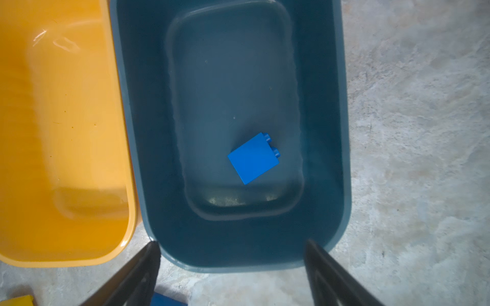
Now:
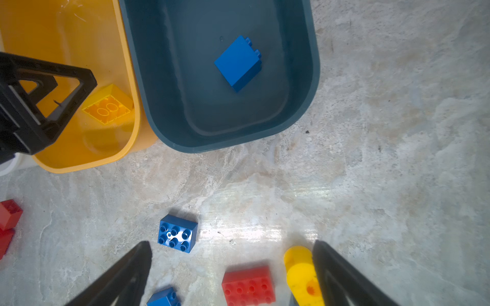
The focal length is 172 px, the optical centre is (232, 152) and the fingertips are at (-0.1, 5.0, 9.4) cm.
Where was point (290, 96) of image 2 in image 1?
[305, 195]
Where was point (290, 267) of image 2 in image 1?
out of view
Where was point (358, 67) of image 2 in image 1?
[372, 173]
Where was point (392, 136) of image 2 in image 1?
[396, 243]
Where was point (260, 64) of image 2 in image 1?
[278, 163]
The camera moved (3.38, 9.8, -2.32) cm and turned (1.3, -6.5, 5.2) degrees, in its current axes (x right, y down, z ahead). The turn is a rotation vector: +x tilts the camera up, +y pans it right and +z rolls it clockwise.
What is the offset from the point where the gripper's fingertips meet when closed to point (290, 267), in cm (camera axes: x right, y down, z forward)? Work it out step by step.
Match in image 1: out of view, so can't triangulate
Estimated depth ≈ 19.4 cm
Right of the camera ≈ 6.5 cm
Down from the camera ≈ 12.2 cm
Offset = (right, down, depth) − fingertips = (6.5, 12.2, 19.4) − (-0.1, 5.0, 9.4) = (6.6, 7.2, 10.0) cm
Would the fingertips close on that exact spot? no
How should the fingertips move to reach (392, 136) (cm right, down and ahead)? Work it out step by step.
Match in image 1: (396, 243)
Lens distortion: small
Without the rotation = (396, 243) rotated by (-1.3, 6.5, -5.2) degrees = (450, 242)
Disparity in y = 242 − 136 = 106 px
Pixels from centre = 242 − 152 = 90 px
Depth = (focal length × move down − pixels from centre × move ahead) ÷ disparity = (172 × 9.8 − 90 × (-2.32)) ÷ 106 = (1685.6 − (-208.8)) ÷ 106 = 1894.4 ÷ 106 = 17.9 cm
Right of the camera = (x − centre x) × depth ÷ focal length = (392 − 232) × 17.9 ÷ 172 = 16.7 cm
Down from the camera = (y − centre y) × depth ÷ focal length = (136 − 152) × 17.9 ÷ 172 = -1.7 cm
Offset = (right, down, depth) − fingertips = (16.7, -1.7, 17.9) − (-0.1, 5.0, 9.4) = (16.8, -6.7, 8.5) cm
Would the fingertips close on that exact spot? no
